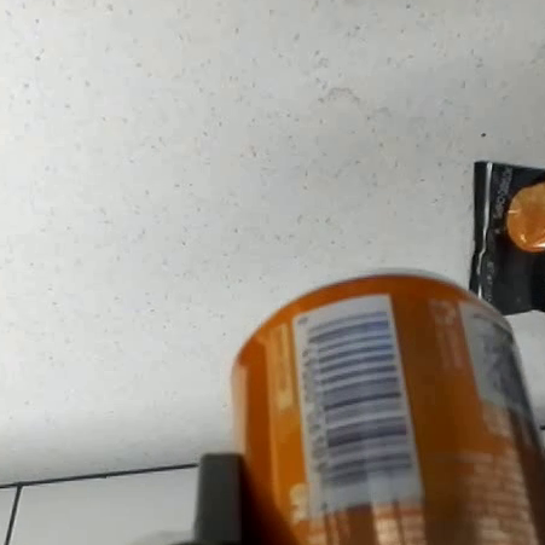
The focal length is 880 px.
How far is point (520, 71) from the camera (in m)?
0.557
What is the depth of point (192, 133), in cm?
58.7
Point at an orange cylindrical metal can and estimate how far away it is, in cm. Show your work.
Position in the image: (398, 487)
Edge pixels: (263, 531), (542, 463)
Apparent size = √((542 - 263)² + (531 - 463)²) = 287 px
Physical size ≈ 4.7 cm
Depth = focal length × physical size / apparent size = 880 × 4.7 / 287 = 14.4 cm
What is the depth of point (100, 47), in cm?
54.8
